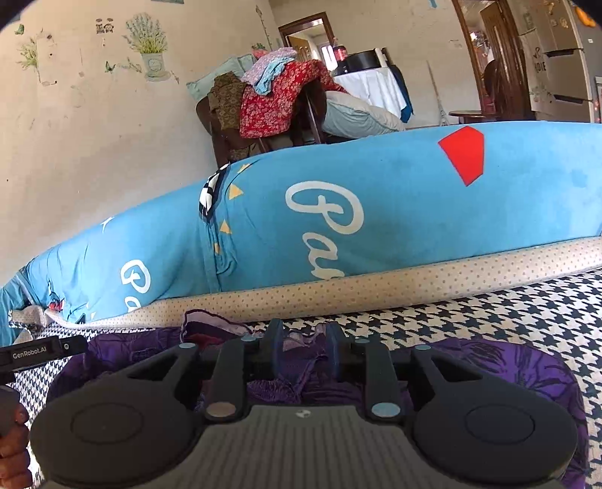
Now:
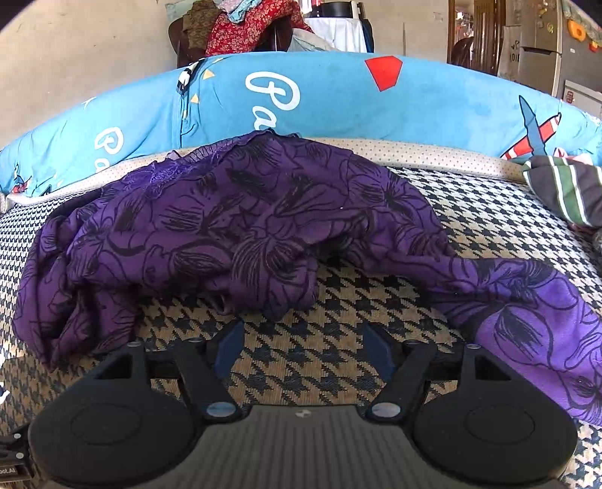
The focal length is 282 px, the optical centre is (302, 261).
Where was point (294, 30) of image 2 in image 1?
[327, 94]
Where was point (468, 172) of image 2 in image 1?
[575, 270]
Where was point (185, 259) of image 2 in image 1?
out of view
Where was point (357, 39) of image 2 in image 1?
[392, 90]
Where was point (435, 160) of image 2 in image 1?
[541, 271]
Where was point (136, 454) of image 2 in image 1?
on the gripper
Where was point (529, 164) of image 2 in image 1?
out of view
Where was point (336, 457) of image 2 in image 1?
on the gripper
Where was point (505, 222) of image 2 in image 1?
out of view
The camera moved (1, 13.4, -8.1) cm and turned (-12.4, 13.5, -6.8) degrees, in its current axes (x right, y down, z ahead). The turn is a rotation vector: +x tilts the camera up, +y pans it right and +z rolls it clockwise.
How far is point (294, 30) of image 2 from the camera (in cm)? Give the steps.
In image 1: (327, 94)
Lens distortion: too large to triangulate
Depth ≈ 95.5 cm
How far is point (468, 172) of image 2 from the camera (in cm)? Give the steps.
In image 1: (575, 270)
Lens distortion: too large to triangulate
Depth ≈ 37.1 cm
